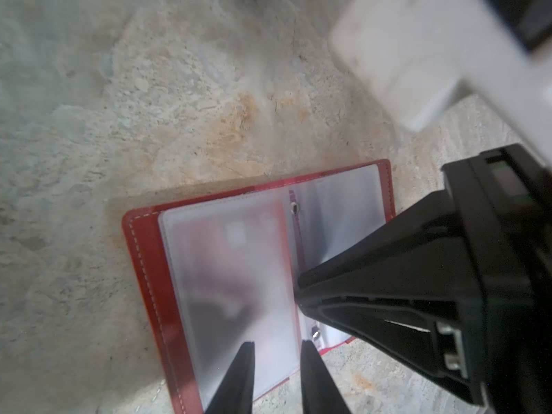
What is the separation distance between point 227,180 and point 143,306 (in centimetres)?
6.2

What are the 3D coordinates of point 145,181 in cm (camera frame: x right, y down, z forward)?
(-5.4, -0.9, 9.7)

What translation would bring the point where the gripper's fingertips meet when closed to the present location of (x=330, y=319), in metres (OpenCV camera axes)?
(0.027, -0.003, 0.020)

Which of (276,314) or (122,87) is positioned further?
(276,314)

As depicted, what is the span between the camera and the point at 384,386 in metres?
0.167

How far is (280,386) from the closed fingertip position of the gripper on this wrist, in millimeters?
53

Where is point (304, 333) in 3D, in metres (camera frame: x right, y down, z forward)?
(0.017, 0.070, 0.133)

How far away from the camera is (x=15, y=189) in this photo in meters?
0.079

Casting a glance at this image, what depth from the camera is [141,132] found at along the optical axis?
0.097 m

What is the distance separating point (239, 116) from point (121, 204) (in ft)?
0.209

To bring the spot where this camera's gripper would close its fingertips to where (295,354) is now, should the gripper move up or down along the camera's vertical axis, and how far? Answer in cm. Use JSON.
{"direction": "down", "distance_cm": 2.5}

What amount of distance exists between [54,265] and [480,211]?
150 millimetres

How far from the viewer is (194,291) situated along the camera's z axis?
0.346ft

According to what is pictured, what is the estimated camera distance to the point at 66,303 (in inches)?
3.34

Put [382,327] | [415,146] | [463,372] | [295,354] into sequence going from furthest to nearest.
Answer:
1. [415,146]
2. [295,354]
3. [382,327]
4. [463,372]

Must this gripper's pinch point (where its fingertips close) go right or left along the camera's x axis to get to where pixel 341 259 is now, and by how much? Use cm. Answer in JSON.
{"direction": "right", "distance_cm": 3.1}

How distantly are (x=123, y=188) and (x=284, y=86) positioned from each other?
91 mm

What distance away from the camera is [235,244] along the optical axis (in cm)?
11.4

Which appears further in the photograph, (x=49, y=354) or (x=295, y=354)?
(x=295, y=354)

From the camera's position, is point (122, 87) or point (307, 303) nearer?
point (122, 87)

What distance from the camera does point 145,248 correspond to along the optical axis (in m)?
0.097

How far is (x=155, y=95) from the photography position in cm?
9.9

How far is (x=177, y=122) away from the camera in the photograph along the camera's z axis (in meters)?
0.103

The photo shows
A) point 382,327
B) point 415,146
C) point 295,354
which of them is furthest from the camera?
point 415,146

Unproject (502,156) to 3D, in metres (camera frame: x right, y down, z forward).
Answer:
(0.083, -0.017, 0.084)

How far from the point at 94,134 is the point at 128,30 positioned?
41mm

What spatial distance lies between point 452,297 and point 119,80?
0.449 feet
